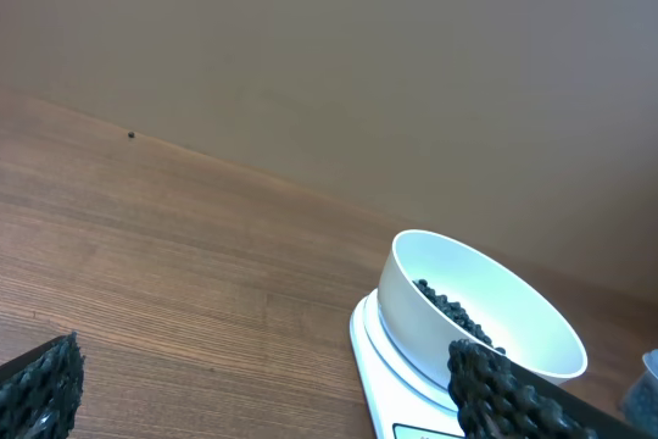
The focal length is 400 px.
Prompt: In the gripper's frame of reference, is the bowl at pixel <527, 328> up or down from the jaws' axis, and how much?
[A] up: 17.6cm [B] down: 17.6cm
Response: B

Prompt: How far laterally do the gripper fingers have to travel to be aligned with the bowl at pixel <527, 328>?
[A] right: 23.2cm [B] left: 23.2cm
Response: A

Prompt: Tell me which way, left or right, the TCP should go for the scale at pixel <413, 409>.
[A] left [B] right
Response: B

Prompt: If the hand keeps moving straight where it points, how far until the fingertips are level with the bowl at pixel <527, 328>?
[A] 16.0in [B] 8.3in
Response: B

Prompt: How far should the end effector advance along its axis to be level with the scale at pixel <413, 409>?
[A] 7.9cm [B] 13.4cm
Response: B

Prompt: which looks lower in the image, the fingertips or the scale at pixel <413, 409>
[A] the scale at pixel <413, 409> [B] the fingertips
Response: A

